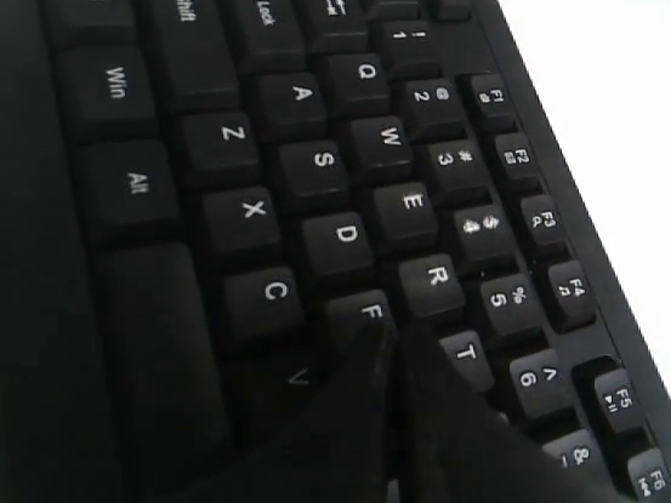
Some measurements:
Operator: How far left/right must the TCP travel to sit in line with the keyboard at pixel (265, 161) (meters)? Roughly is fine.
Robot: left by 0.03 meters
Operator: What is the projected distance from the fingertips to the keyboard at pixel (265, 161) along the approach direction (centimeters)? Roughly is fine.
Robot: 3 centimeters
